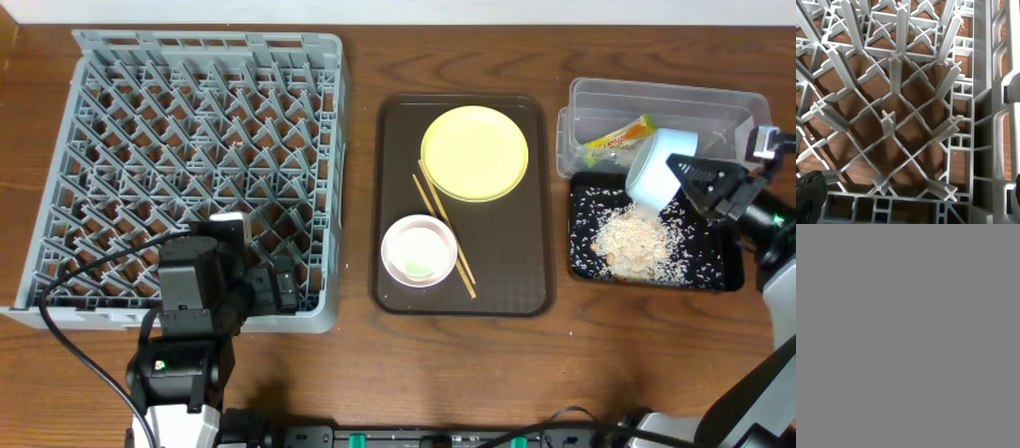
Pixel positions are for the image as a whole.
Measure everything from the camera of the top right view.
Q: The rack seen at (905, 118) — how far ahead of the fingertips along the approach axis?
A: 138mm
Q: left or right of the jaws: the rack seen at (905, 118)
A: left
